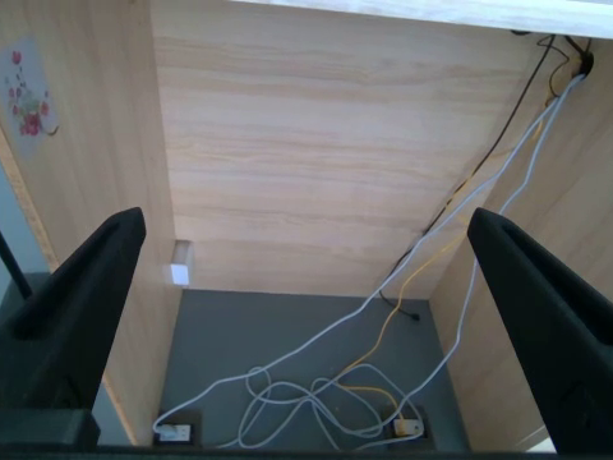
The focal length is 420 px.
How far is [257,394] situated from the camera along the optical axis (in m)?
1.057

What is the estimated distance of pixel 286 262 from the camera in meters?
1.151

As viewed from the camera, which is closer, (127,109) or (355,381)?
(127,109)

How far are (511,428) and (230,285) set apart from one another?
2.459 ft

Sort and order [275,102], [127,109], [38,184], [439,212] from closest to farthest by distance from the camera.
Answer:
[38,184] → [127,109] → [275,102] → [439,212]

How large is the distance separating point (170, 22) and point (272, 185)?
391 millimetres

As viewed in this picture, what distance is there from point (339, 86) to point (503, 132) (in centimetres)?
36.6

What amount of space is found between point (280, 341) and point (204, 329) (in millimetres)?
207

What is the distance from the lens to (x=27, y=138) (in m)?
0.329

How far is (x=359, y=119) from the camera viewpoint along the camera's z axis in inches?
34.46

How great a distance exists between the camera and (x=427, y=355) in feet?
3.912

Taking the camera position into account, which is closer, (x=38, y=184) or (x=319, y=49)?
(x=38, y=184)

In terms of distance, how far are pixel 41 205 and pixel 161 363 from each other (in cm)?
70.7

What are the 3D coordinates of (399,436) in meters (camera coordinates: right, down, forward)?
(0.225, 0.506, 1.050)

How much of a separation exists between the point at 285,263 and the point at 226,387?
35.0cm

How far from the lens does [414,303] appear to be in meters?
1.290

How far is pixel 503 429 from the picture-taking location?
953mm

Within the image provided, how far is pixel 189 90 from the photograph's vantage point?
0.793m

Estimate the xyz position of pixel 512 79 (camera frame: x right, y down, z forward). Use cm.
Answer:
(39.2, -28.4, 84.7)

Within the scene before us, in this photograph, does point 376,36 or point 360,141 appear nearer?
point 376,36

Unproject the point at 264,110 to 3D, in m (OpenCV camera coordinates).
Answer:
(-0.081, -0.231, 0.840)

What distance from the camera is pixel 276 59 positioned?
772 millimetres

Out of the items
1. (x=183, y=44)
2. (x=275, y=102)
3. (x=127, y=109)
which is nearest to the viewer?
(x=127, y=109)
